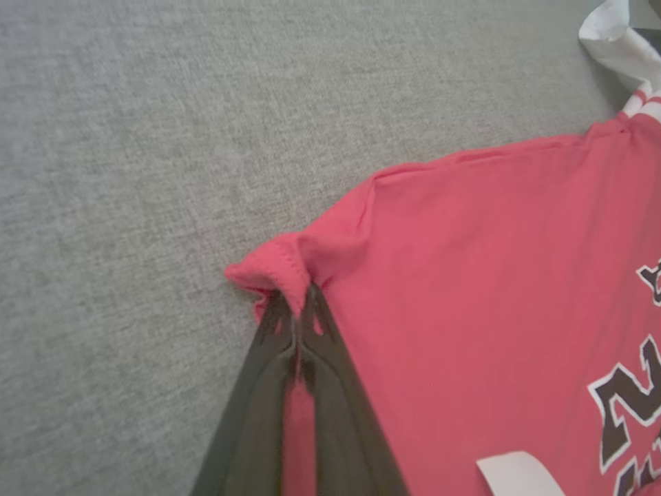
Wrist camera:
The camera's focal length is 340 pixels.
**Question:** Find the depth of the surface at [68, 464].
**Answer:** The camera is 64 mm from the surface at [68, 464].

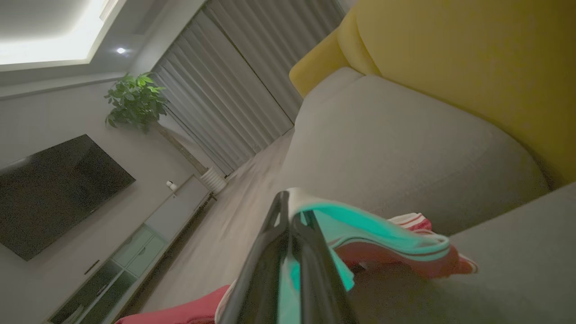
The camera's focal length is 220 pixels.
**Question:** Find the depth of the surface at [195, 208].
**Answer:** The camera is 2784 mm from the surface at [195, 208].

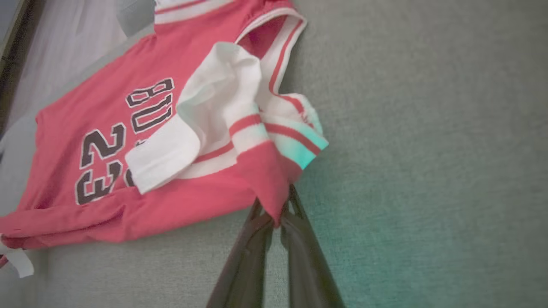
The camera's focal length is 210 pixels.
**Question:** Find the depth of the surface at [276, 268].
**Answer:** The camera is 146 mm from the surface at [276, 268].

